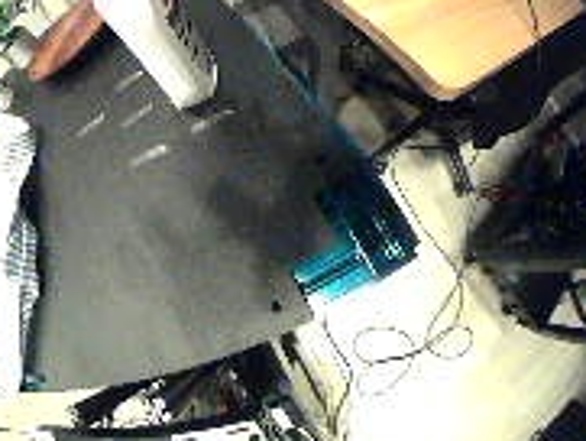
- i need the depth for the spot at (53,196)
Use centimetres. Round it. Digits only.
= 23
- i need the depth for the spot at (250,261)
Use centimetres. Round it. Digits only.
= 21
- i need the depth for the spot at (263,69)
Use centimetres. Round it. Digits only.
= 23
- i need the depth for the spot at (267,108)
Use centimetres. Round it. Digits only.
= 23
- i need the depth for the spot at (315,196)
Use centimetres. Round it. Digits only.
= 21
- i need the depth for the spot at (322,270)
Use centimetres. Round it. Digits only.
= 22
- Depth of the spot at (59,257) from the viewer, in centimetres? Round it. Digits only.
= 22
